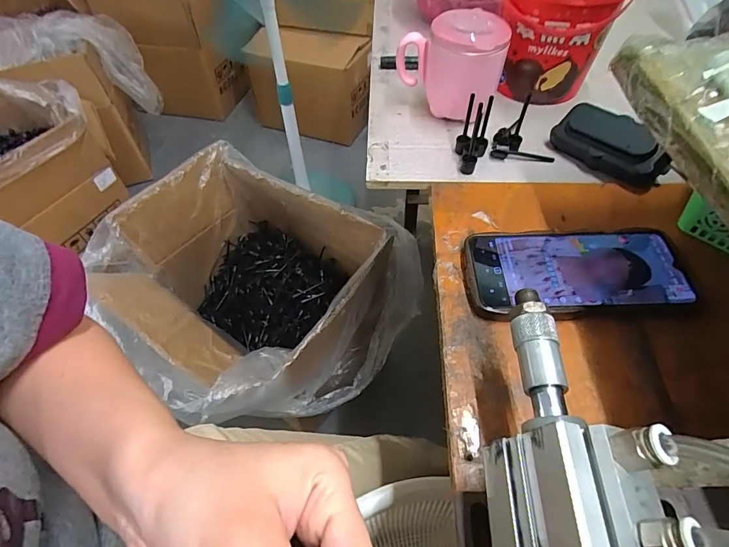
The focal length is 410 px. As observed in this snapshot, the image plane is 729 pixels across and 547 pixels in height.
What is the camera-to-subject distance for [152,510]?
0.472 feet

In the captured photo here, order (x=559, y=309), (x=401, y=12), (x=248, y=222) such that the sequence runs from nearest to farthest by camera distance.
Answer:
(x=559, y=309) → (x=401, y=12) → (x=248, y=222)

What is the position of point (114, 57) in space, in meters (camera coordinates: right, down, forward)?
(-0.822, -0.709, 1.348)

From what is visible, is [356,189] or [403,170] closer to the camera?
[403,170]

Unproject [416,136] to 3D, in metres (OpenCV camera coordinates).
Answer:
(0.057, -0.151, 0.451)

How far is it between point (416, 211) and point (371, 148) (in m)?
0.93

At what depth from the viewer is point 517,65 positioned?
450 millimetres

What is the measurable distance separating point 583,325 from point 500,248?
0.08 m

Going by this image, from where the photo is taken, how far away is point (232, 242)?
3.387 ft

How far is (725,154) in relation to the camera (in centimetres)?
20.3

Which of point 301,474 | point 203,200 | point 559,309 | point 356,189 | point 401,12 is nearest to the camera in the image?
point 301,474

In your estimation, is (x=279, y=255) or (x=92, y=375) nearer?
(x=92, y=375)

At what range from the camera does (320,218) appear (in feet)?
2.75

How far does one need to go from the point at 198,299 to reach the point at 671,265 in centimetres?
96.1

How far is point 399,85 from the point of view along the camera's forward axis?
50.3 centimetres

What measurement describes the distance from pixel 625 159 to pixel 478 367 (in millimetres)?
251

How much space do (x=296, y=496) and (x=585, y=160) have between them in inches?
15.79

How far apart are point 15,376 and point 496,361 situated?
11.82 inches

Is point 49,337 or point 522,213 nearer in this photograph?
point 49,337

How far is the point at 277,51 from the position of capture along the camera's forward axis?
1.08 m

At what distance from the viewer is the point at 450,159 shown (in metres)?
0.42

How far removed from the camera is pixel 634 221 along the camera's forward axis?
355 mm

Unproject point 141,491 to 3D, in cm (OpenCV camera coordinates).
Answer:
(-8.1, 7.9, 14.9)
